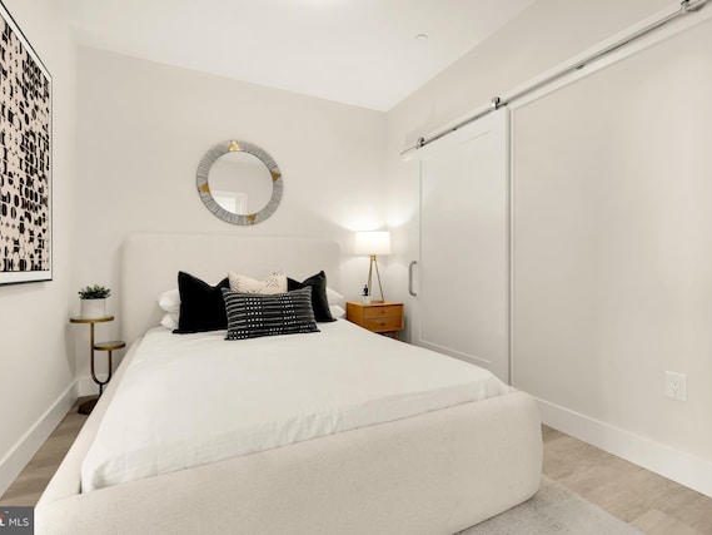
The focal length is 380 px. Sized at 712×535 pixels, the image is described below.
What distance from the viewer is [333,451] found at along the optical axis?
1.14 meters

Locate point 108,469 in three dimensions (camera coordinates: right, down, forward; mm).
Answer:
(-621, 504, 930)

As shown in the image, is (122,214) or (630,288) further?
(122,214)

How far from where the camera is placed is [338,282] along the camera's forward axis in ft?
11.8

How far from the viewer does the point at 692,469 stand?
5.47 feet

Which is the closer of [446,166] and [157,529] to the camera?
[157,529]

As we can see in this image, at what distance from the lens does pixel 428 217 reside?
333 cm

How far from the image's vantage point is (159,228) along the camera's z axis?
117 inches

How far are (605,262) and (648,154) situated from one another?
21.5 inches

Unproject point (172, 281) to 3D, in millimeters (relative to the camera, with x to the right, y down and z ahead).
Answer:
(-1424, 106, 2880)

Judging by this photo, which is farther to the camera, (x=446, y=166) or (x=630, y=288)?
(x=446, y=166)

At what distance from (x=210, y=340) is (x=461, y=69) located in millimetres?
2693

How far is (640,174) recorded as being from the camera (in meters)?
1.86

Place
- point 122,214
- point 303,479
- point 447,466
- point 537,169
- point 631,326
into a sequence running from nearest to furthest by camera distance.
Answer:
point 303,479 < point 447,466 < point 631,326 < point 537,169 < point 122,214

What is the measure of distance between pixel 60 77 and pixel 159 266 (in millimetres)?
1349

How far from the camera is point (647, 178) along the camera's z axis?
6.00ft

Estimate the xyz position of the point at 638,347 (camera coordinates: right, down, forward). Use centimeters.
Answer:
(138, 39, 188)

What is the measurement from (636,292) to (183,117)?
10.8 feet

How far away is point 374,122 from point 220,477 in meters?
3.63

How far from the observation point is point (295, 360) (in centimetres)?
170

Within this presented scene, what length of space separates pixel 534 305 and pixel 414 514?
5.25ft

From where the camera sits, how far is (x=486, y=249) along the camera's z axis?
8.97 ft

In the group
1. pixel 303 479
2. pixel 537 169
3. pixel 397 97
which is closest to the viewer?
pixel 303 479
